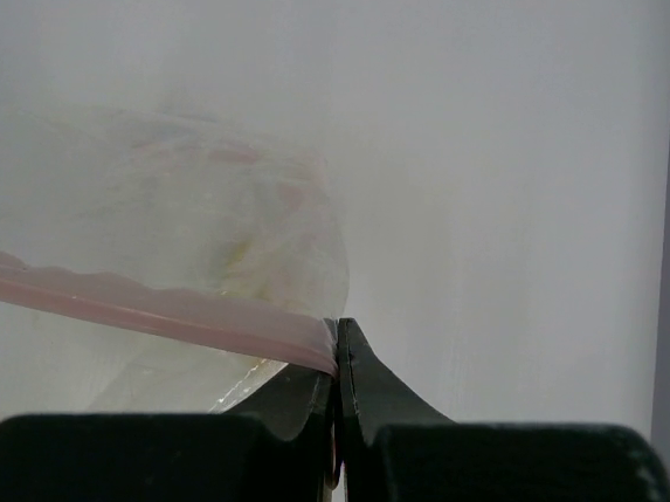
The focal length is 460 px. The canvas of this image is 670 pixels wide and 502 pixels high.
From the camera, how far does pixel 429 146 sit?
45.0 centimetres

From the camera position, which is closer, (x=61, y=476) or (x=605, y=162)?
(x=61, y=476)

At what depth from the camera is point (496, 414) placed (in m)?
0.444

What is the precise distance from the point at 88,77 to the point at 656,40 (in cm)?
64.0

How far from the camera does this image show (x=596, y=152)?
1.686 feet

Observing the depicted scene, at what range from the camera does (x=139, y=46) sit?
0.381m

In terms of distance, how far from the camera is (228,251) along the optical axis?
37.9 centimetres

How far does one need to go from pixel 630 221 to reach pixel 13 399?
62.4 cm

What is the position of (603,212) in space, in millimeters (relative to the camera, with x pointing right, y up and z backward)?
(306, 44, -509)

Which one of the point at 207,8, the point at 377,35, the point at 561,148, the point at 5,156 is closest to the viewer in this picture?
the point at 5,156

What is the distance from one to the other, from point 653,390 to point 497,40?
1.420 ft

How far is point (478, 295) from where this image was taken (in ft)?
1.477

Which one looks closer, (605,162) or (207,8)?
(207,8)

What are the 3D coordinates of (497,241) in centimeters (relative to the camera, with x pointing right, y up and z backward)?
(16.6, 0.9, -46.2)

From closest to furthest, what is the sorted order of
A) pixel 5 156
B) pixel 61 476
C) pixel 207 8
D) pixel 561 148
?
pixel 61 476, pixel 5 156, pixel 207 8, pixel 561 148

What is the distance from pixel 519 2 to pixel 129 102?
41.9 centimetres

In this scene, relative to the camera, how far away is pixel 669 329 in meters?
0.521

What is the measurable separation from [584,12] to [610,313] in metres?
0.350

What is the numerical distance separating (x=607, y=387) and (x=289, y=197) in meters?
0.403

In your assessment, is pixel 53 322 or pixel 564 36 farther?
pixel 564 36

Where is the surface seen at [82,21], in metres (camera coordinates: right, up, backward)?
(-0.199, 0.181, -0.370)

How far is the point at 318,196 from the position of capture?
1.349ft

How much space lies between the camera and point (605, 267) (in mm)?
502
